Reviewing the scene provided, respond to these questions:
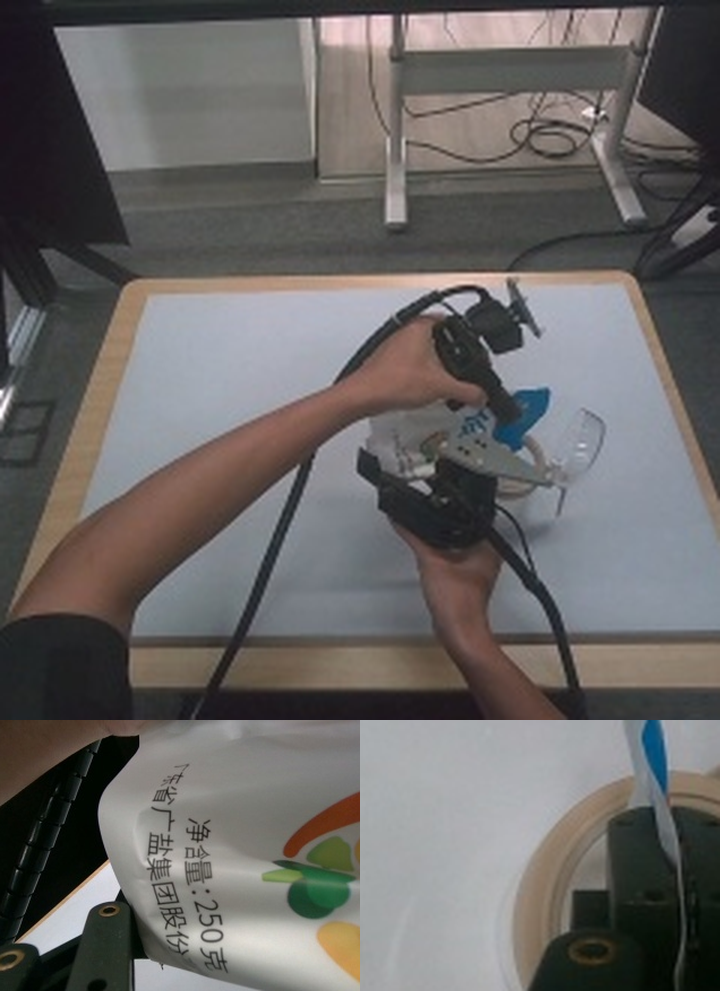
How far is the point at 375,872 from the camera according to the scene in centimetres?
22.9

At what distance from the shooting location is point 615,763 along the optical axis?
0.248 meters

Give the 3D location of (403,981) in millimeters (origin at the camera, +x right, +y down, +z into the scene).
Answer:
(-48, 45, 224)

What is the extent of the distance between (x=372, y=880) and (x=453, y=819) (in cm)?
3.7

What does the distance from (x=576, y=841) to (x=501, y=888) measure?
9.5 cm

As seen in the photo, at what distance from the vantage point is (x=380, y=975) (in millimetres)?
223

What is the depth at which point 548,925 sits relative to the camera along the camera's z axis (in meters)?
0.139

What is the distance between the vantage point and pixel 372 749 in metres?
0.236

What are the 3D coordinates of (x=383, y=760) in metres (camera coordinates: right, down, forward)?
(-0.057, -0.035, 0.236)

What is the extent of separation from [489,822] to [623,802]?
102mm

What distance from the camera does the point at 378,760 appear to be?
0.774 feet

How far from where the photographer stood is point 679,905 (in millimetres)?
88

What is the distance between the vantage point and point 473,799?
9.37 inches

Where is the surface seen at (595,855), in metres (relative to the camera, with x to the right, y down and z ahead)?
(0.014, 0.000, 0.143)

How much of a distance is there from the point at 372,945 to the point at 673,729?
0.483ft

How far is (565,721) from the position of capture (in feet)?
0.814

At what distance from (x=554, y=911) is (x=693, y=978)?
2.26 inches
